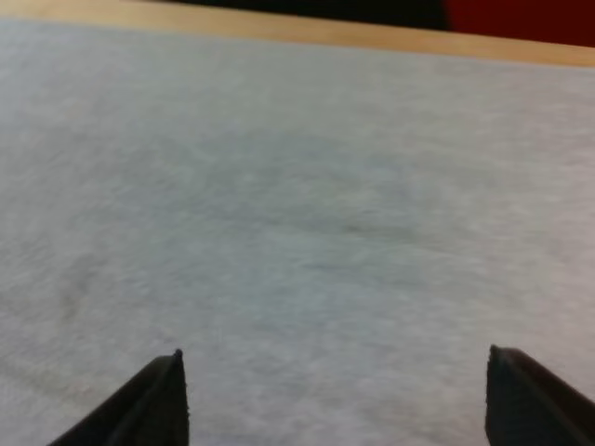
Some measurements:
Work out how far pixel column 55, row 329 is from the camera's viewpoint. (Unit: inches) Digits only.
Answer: 15
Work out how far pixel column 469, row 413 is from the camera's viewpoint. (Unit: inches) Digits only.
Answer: 13
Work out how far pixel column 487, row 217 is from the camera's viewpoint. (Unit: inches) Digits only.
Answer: 16
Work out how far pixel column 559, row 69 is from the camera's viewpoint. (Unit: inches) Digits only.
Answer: 18
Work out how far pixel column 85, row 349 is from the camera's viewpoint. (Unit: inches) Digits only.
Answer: 15
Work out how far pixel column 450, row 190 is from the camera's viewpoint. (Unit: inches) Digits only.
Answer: 16
